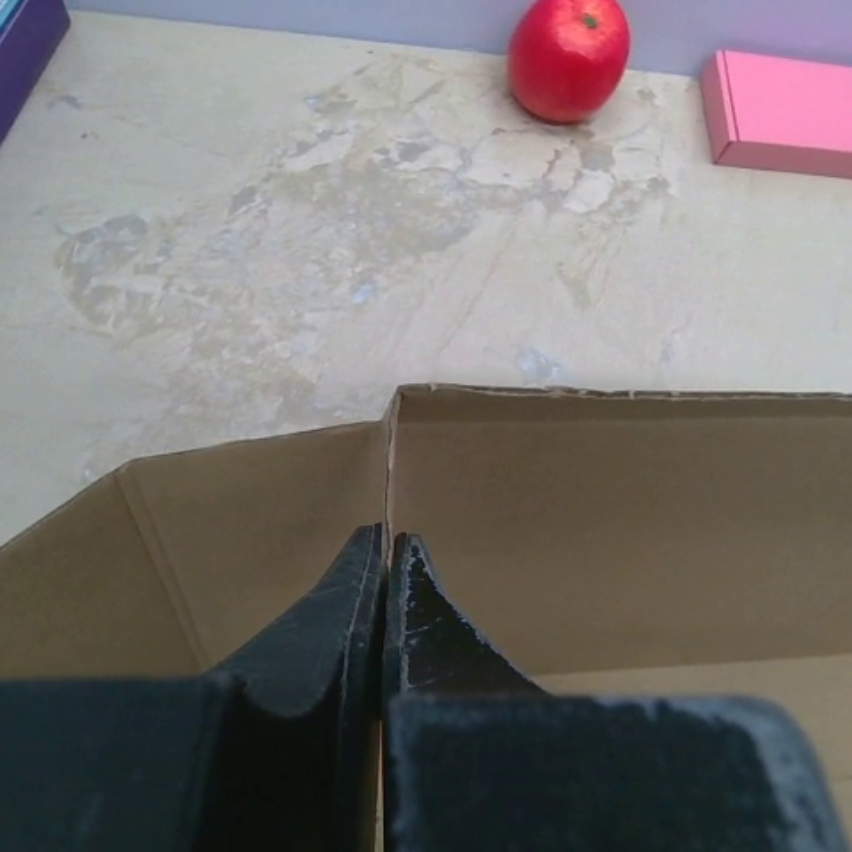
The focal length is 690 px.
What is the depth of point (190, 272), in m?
0.402
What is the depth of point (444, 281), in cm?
42.0
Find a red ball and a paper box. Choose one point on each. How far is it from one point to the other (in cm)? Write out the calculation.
Red ball: at (568, 52), depth ~ 42.0 cm
Paper box: at (778, 114), depth ~ 47.0 cm
Difference in the image plane ~ 15.5 cm
Depth difference = 47.0 - 42.0 = 5.0 cm
Total distance = sqrt(difference in the image plane**2 + depth difference**2) = sqrt(15.5**2 + 5.0**2) = 16.3 cm
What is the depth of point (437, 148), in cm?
45.5
